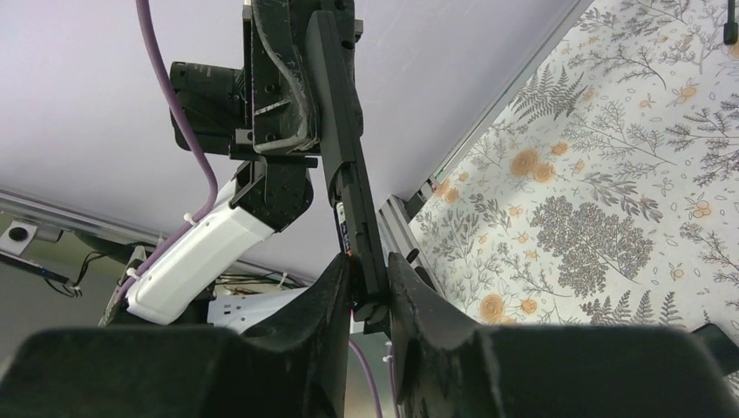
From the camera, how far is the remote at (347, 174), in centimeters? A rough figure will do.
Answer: 15 centimeters
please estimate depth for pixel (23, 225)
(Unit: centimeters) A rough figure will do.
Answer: 63 centimeters
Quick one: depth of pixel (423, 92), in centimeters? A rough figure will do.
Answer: 70 centimeters
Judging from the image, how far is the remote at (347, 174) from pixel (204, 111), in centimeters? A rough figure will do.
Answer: 21 centimeters
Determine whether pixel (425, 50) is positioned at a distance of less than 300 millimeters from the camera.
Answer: nope
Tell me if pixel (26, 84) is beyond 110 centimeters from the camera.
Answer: nope
